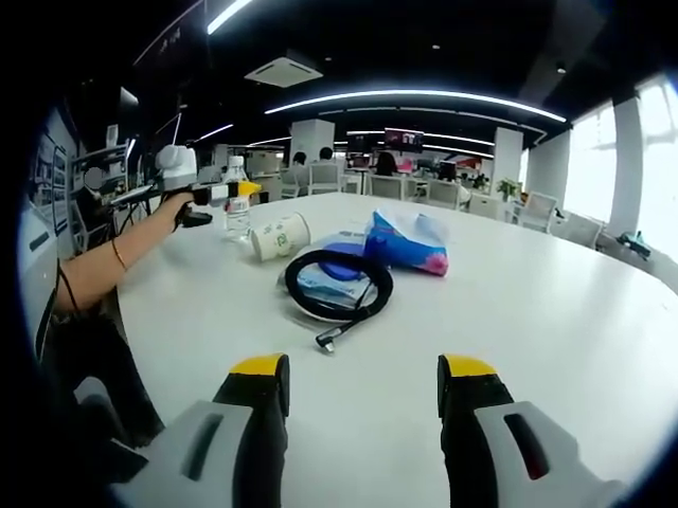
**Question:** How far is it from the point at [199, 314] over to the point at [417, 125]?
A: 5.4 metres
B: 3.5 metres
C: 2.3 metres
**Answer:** A

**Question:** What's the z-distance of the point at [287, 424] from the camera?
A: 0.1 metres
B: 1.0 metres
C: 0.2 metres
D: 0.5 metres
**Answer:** A

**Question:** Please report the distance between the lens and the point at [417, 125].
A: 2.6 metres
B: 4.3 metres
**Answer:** B

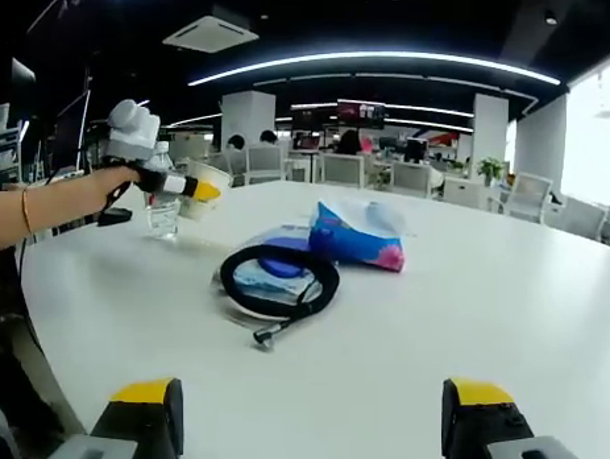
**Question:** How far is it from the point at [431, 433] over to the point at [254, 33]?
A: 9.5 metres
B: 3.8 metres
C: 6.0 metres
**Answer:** B

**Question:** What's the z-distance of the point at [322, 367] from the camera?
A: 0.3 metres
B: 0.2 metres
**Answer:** B

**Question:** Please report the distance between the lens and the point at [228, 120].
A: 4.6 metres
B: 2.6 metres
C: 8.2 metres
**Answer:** A

